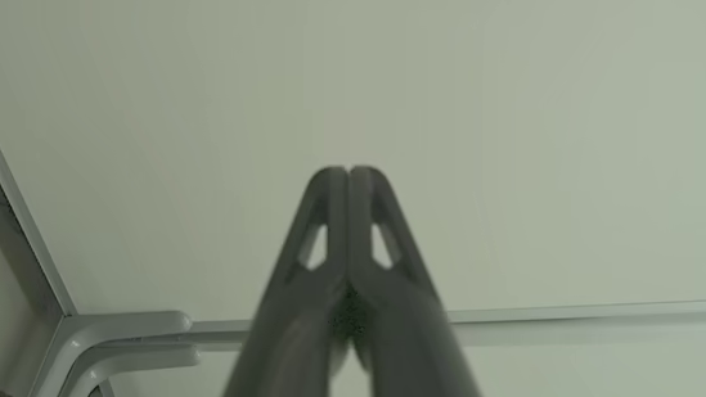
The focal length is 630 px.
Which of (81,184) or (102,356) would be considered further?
(102,356)

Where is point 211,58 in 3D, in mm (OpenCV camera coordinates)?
(-154, -155, 680)

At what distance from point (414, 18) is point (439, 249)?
32.3 centimetres

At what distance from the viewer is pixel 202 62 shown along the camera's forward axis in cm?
68.3

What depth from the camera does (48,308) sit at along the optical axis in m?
0.997

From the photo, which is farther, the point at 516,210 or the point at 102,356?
the point at 102,356

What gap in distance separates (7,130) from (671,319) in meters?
0.905

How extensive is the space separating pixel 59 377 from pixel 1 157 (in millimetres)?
331

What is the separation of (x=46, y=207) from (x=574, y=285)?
71.8 centimetres

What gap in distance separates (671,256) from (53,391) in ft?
2.840

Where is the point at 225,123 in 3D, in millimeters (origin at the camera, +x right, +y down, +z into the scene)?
(-148, -89, 734)

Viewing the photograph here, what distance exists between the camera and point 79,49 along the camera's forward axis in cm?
67.5

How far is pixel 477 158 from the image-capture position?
0.758 metres

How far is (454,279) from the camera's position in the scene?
2.879ft

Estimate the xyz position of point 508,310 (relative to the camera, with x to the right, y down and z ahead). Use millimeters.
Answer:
(227, 160, 922)

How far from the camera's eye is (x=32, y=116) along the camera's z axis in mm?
732

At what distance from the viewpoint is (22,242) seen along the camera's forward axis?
3.085 feet

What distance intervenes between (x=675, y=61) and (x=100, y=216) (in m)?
0.721

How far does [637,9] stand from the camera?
63.6cm

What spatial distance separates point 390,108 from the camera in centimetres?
71.7
